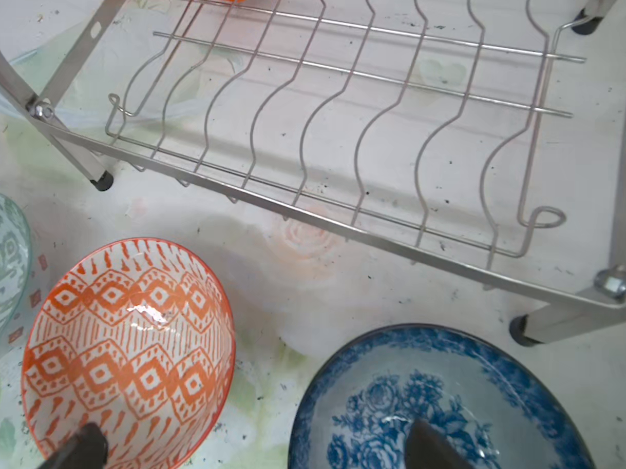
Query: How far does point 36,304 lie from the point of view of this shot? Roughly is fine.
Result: roughly 7in
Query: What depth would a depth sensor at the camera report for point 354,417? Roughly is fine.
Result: roughly 8in
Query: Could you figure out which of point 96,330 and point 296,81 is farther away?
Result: point 296,81
